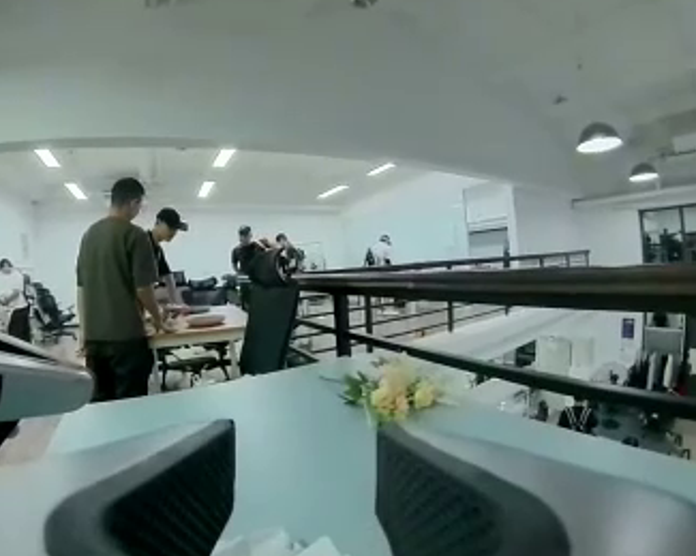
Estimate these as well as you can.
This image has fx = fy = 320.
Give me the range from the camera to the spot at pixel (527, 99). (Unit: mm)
3865
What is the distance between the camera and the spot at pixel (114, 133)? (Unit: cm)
190.6
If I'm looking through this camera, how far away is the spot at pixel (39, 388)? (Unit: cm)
12.3
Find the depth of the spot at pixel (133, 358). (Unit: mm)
1315
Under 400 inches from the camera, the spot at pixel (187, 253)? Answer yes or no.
Yes
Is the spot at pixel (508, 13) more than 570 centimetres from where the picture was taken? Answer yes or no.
No
